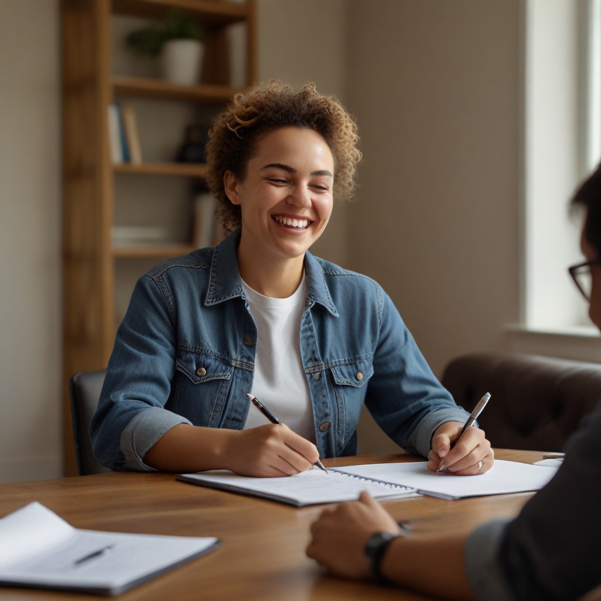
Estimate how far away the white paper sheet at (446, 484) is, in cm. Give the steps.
Edges: (341, 471), (554, 467)
Physical size ≈ 35.5 cm
Size in pixels = √((554 − 341)² + (471 − 467)²) = 213 px
Focal length ≈ 740 px
Distance from the camera = focal length × physical size ÷ size in pixels = 740 × 35.5 ÷ 213 = 123.3 cm
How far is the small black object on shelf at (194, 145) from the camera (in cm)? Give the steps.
Edges: (192, 124), (192, 162)
Physical size ≈ 17.9 cm
Size in pixels = 162 − 124 = 38 px
Distance from the camera = focal length × physical size ÷ size in pixels = 740 × 17.9 ÷ 38 = 348.6 cm
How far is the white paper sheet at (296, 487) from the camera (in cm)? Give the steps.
Edges: (178, 476), (416, 491)
Physical size ≈ 36.6 cm
Size in pixels = √((416 − 178)² + (491 − 476)²) = 238 px
Distance from the camera = focal length × physical size ÷ size in pixels = 740 × 36.6 ÷ 238 = 113.8 cm
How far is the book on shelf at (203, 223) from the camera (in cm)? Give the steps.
Edges: (205, 193), (203, 247)
Physical size ≈ 25.2 cm
Size in pixels = √((205 − 203)² + (247 − 193)²) = 54 px
Distance from the camera = focal length × physical size ÷ size in pixels = 740 × 25.2 ÷ 54 = 345.3 cm
